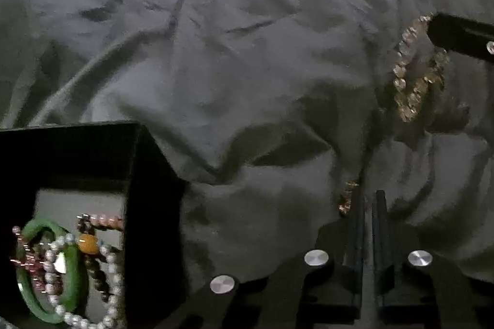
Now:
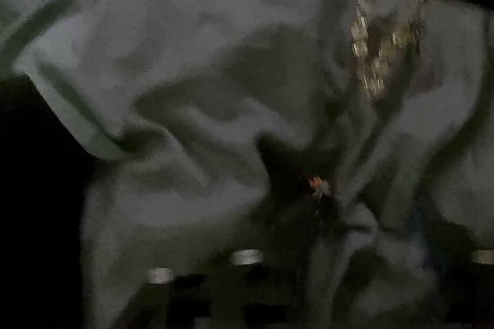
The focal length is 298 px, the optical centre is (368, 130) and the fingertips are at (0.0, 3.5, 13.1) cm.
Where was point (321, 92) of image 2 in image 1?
[367, 125]
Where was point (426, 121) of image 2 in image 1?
[449, 143]
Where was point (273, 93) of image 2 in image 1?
[329, 128]
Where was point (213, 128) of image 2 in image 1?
[283, 156]
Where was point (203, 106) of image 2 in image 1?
[276, 140]
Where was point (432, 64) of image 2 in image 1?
[453, 96]
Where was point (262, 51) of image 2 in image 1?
[320, 100]
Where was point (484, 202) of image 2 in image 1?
[493, 206]
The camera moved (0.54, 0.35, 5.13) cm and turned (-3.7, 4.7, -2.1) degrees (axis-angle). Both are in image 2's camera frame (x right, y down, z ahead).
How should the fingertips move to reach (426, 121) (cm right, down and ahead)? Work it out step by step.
In image 1: (449, 143)
Lens distortion: small
Corrected for the turn = (449, 143) rotated by (3.7, -4.7, 2.1) degrees = (423, 126)
Parallax in y = 126 - 121 = 5 px, too small to triangulate
Depth by eye: about 17.9 cm
Right of the camera = (x - centre x) * depth / focal length = (426 - 368) * 17.9 / 298 = 3.5 cm
Down from the camera = (y - centre y) * depth / focal length = (121 - 130) * 17.9 / 298 = -0.5 cm
Offset = (right, down, depth) - fingertips = (3.5, -0.5, 17.9) - (0.0, 3.5, 13.1) = (3.5, -4.0, 4.8) cm
Between the fingers? no
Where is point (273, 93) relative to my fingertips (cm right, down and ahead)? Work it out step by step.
In image 1: (329, 128)
Lens distortion: too large to triangulate
Depth by eye: about 13.3 cm
Right of the camera: about -4.5 cm
Down from the camera: about -1.7 cm
Offset = (right, down, depth) - fingertips = (-4.5, -1.7, 13.3) - (0.0, 3.5, 13.1) = (-4.5, -5.2, 0.2) cm
Between the fingers? no
